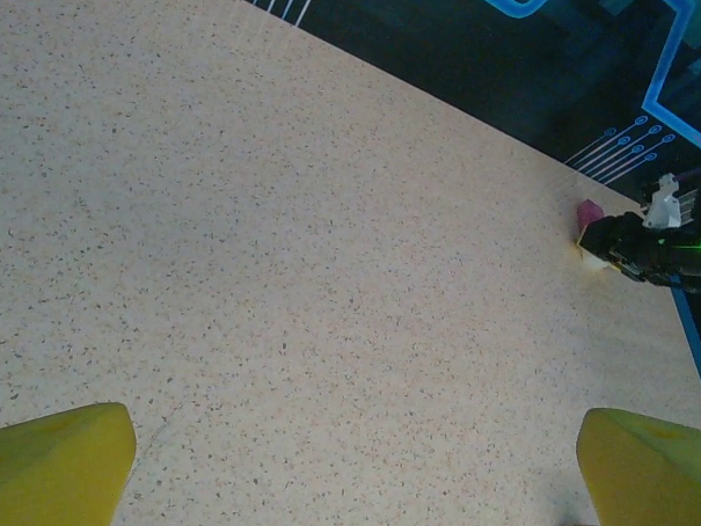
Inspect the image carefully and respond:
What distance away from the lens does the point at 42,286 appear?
0.308 metres

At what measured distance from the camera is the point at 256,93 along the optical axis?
0.480 m

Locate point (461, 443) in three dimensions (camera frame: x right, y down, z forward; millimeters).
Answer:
(107, 174, 433)

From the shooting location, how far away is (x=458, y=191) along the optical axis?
0.589 m

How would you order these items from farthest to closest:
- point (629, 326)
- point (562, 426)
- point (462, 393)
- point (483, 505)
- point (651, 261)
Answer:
point (629, 326) → point (651, 261) → point (562, 426) → point (462, 393) → point (483, 505)

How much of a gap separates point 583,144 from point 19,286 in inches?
30.42

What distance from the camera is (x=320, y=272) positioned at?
0.429 m

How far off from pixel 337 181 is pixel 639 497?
17.22 inches

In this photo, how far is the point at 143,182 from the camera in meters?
0.375

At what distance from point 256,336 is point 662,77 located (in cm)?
64.8

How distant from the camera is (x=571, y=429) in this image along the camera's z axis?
0.519 metres

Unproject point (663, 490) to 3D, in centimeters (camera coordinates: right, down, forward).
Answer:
(4.8, 3.5, 6.9)

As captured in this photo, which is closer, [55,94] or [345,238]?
[55,94]

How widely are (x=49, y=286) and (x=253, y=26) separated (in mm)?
371

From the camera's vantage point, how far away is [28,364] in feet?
0.939

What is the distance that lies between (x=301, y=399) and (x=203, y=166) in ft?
0.739

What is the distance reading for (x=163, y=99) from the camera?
41.8 centimetres

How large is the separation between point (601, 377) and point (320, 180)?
0.446 metres

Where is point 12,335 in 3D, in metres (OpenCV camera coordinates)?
(-0.220, 0.047, 0.288)

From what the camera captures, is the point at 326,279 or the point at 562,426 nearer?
the point at 326,279

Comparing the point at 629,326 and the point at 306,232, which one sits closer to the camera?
the point at 306,232

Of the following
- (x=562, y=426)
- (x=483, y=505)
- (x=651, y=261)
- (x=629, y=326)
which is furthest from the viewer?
(x=629, y=326)

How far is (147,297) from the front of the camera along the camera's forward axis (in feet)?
1.119
